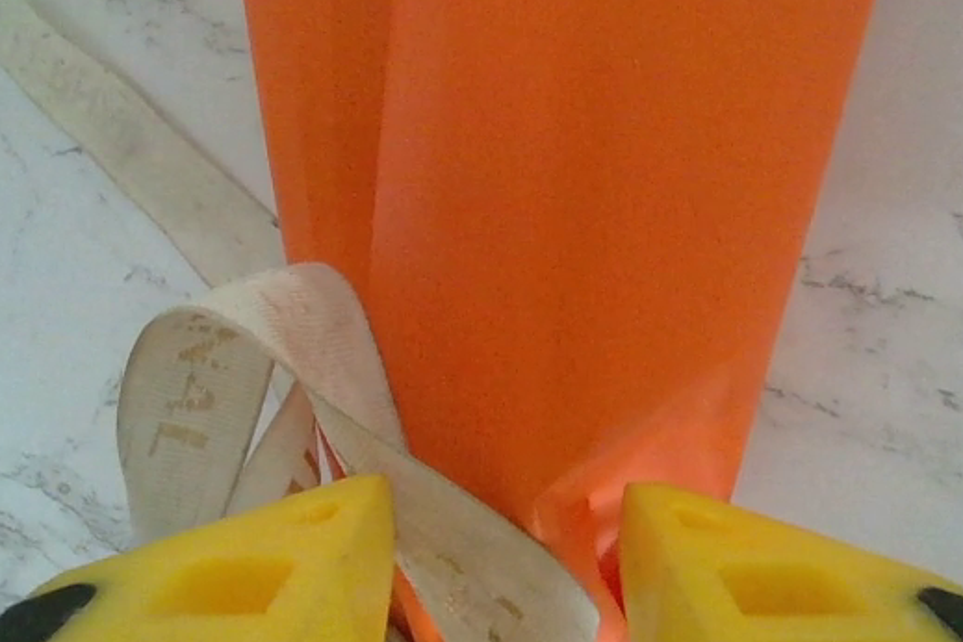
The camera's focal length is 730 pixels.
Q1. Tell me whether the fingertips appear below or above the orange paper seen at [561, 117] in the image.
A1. Below

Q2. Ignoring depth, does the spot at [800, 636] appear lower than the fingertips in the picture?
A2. Yes

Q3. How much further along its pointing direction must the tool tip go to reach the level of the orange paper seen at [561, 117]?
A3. Approximately 3.4 cm

